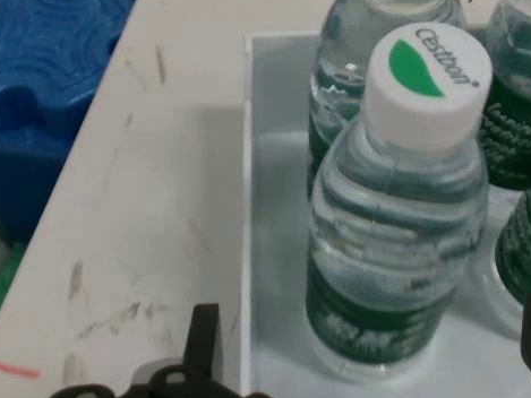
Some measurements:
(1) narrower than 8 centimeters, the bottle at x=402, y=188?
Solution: yep
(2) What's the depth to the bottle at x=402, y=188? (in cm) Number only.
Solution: 20.5
